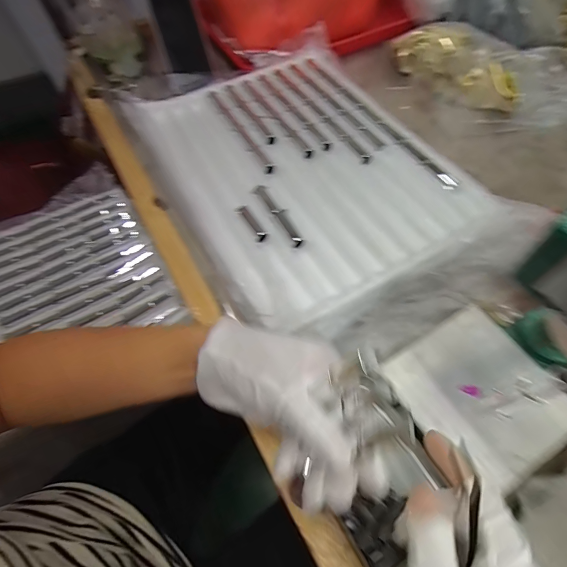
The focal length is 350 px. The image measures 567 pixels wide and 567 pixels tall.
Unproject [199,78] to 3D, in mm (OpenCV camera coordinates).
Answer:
(-139, -339, 572)

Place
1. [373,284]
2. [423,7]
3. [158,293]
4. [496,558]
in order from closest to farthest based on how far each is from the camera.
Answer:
[496,558], [373,284], [158,293], [423,7]

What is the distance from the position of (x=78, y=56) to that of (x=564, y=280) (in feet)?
2.347

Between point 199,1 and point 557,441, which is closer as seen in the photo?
point 557,441

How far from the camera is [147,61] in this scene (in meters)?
0.612

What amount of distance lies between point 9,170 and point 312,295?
2.706 ft

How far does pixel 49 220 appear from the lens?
2.100 feet

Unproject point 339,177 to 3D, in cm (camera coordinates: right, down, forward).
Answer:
(7.3, -13.8, 44.9)

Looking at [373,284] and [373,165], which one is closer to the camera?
[373,284]

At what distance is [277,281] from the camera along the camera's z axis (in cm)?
36.6

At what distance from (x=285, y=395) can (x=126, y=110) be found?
0.512 metres

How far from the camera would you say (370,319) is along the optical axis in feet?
1.170

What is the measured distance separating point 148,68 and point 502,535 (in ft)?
2.544

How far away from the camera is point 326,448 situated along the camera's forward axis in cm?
19.4

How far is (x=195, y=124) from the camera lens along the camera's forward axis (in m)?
0.492

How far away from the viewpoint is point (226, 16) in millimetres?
622

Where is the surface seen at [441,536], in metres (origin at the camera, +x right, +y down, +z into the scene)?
(0.076, 0.122, 0.166)

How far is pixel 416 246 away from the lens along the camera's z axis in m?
0.385

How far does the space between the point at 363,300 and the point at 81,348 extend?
0.259m

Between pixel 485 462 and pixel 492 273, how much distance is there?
190mm

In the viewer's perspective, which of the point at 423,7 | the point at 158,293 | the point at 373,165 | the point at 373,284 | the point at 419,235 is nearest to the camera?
the point at 373,284

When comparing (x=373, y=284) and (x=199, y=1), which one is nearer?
(x=373, y=284)

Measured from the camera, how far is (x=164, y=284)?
0.567 meters
